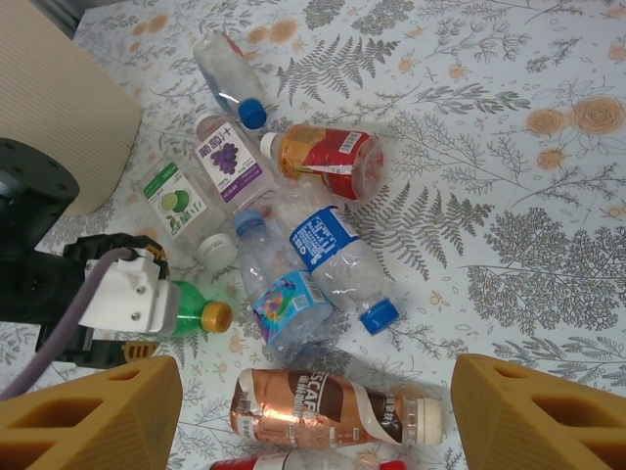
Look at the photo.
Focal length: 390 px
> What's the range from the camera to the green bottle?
About 37.5 centimeters.
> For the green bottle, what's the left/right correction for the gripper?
Left 11.3 centimeters.
